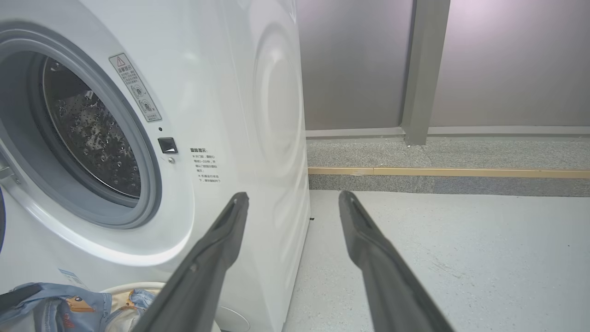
Which is closer: point <148, 97>, point <304, 177>? Point <148, 97>
Can you see whether point <189, 274> or point <43, 305> is farther from the camera? Point <43, 305>
What's the camera depth reading for point <181, 58>? No need to be exact. Spell it out. Two hundred twenty-five millimetres
So how far away from us is point <410, 80> in this picture? No need to be exact. Spell it out. One thousand seven millimetres
What's the depth of point <35, 229> in this frame? No need to be exact. Spell it out. Four hundred eighty-seven millimetres
Distance between point <43, 305> and point <35, 229> please
No need to be exact. Spell it out. Three hundred twenty-seven millimetres
Please compute the straight-line distance between point <304, 177> and point <189, 274>. No need to be exact. Spell it out. Six hundred fifty-three millimetres
